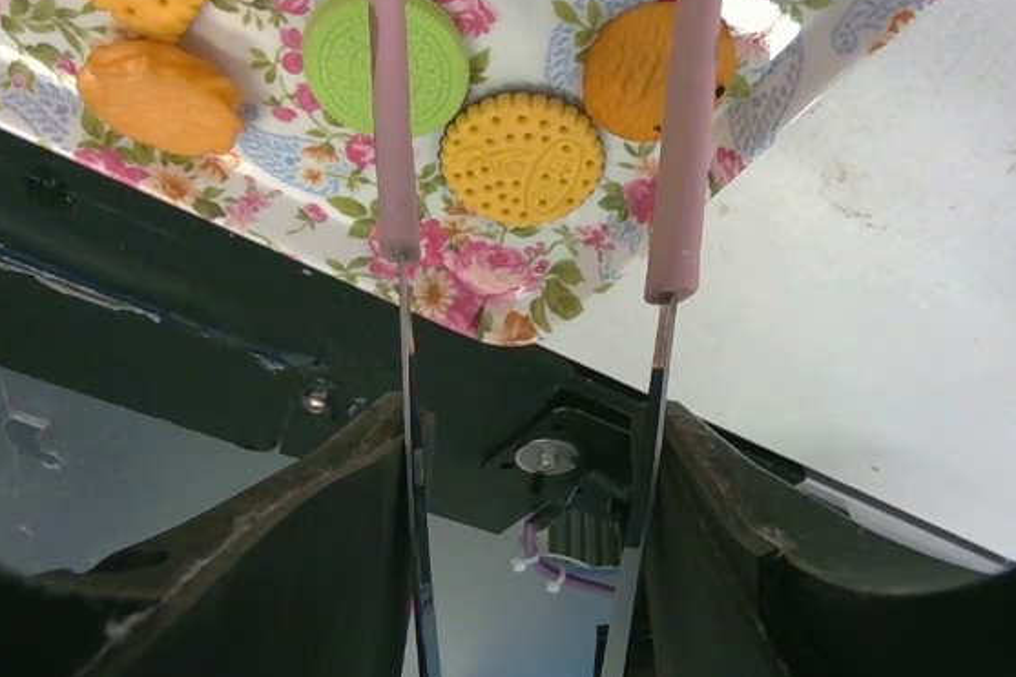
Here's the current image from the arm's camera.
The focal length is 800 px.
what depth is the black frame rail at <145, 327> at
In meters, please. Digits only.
0.307
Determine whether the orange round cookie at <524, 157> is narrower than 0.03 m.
No.
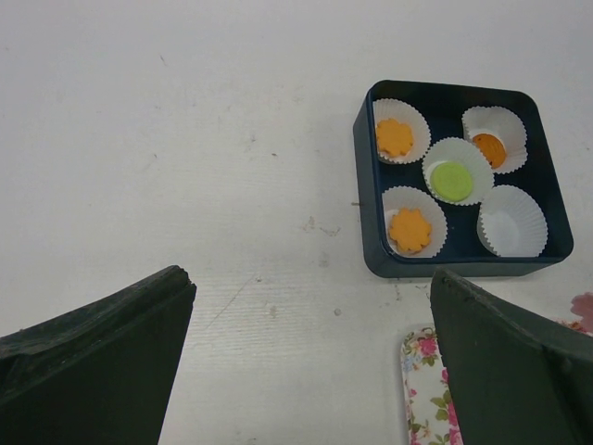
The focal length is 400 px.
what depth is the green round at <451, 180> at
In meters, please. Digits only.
0.421
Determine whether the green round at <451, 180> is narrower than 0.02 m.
No.
